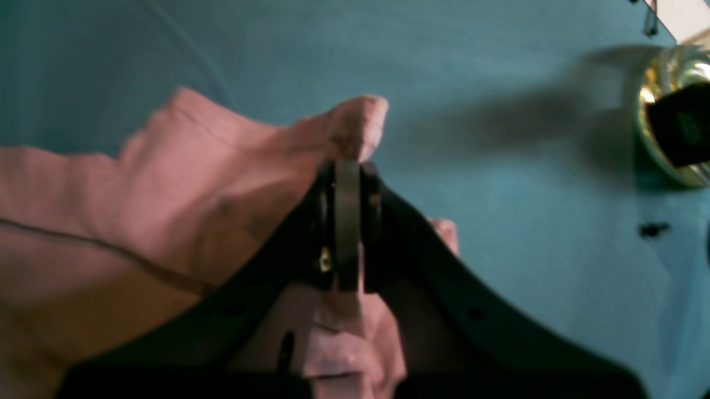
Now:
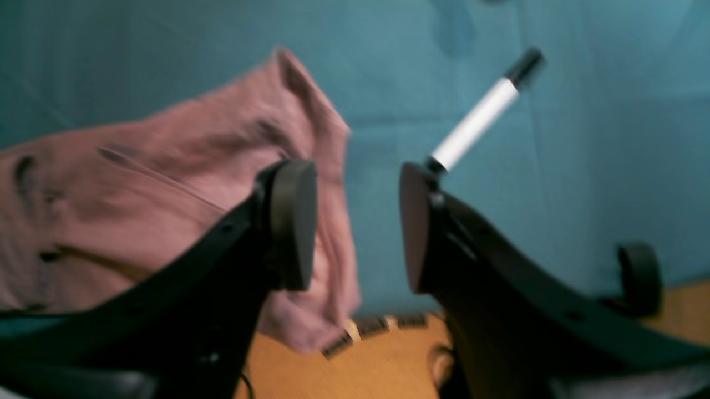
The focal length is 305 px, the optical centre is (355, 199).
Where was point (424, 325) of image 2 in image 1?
out of view
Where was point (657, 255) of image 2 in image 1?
out of view
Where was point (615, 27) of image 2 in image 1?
out of view
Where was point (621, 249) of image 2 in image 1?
out of view
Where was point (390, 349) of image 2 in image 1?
out of view
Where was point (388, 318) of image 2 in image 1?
out of view
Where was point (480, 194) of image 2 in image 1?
out of view
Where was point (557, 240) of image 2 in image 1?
out of view
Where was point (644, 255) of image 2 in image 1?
out of view
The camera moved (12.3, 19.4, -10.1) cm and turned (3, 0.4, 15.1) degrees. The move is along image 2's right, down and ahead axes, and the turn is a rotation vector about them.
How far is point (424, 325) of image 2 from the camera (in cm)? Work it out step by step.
Match in image 1: out of view, so can't triangulate
Depth ~ 25.3 cm
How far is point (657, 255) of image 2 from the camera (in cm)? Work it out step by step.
Match in image 1: out of view, so can't triangulate
Depth ~ 26.6 cm
